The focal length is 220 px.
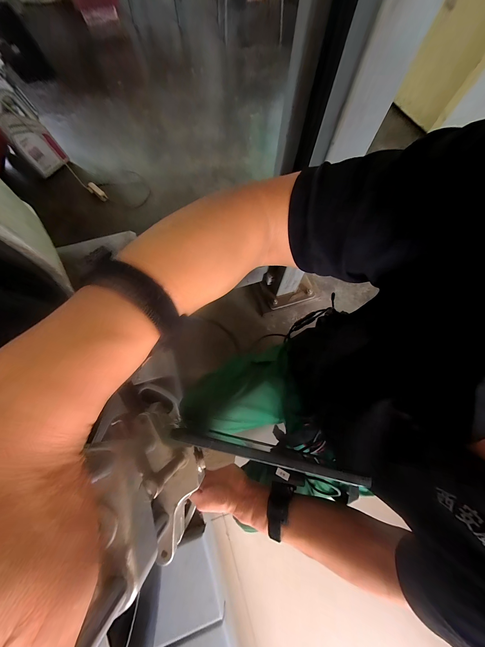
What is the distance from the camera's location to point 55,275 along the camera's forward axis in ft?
1.37

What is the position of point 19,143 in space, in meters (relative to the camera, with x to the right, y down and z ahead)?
(-1.077, -0.866, 1.053)

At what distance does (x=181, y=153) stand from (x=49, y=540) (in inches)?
61.04

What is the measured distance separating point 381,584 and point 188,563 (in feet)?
1.56

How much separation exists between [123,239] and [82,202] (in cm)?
69.0

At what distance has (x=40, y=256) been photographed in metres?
0.38

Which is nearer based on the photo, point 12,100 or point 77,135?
point 12,100

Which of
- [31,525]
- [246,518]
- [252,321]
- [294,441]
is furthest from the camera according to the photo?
[252,321]

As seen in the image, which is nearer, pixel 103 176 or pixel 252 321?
pixel 252 321

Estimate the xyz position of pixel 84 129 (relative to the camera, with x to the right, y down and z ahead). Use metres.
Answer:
(-0.939, -1.146, 1.295)

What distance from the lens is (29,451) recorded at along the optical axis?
0.09 meters

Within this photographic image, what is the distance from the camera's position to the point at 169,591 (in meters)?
0.49

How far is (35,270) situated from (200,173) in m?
1.18

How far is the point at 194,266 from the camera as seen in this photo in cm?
16.3

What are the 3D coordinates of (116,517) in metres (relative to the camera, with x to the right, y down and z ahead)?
(-0.108, 0.166, 0.188)

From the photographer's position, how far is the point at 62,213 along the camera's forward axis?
1.17m

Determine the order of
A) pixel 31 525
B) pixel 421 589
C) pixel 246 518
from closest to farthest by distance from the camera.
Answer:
pixel 31 525 → pixel 421 589 → pixel 246 518

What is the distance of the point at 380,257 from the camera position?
192 millimetres

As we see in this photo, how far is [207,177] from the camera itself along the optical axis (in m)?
1.28

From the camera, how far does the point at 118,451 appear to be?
0.698 ft

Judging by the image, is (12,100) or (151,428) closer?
(151,428)

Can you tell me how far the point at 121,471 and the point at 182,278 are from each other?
0.19 meters

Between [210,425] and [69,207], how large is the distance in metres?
1.37
